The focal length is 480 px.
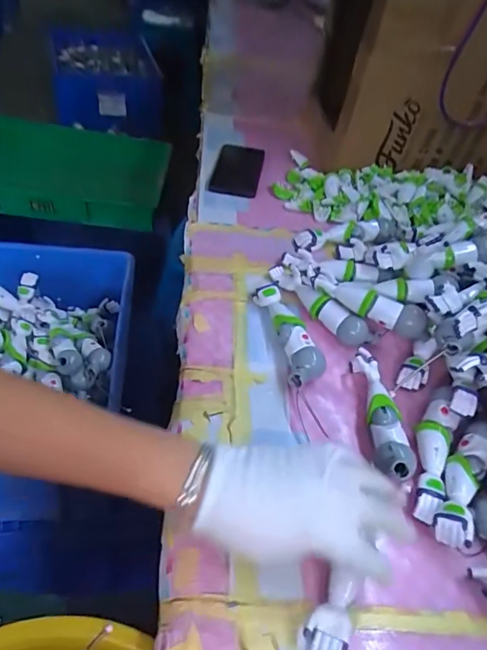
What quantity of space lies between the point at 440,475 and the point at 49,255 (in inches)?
27.78

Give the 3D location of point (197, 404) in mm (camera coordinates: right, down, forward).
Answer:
(-46, 79, 475)

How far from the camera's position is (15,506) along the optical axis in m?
0.731

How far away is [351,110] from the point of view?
2.500ft

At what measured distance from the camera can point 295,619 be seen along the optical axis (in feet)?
1.152

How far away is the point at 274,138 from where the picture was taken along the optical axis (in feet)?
3.297

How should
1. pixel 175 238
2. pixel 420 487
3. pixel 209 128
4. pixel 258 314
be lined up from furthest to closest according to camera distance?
pixel 175 238, pixel 209 128, pixel 258 314, pixel 420 487

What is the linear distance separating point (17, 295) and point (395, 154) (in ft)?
2.169

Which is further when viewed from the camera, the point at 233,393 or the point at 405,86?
the point at 405,86

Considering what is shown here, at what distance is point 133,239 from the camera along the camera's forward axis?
1291 mm

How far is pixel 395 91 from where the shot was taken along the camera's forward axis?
0.723 m

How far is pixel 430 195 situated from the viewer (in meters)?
0.767

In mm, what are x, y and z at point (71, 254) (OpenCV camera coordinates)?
(-305, -124, 847)

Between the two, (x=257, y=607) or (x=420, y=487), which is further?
(x=420, y=487)

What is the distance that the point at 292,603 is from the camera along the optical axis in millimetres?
361

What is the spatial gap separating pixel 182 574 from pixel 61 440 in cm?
14.4

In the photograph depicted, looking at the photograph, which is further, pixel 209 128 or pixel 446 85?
pixel 209 128

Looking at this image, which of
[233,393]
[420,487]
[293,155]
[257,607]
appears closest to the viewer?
[257,607]

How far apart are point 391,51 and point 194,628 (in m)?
0.734

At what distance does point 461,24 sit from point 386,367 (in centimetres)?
50.0

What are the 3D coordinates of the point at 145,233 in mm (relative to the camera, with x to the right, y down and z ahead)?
(-263, -245, 1277)

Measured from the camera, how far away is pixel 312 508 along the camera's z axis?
1.058 feet

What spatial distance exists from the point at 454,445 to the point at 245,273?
12.32 inches
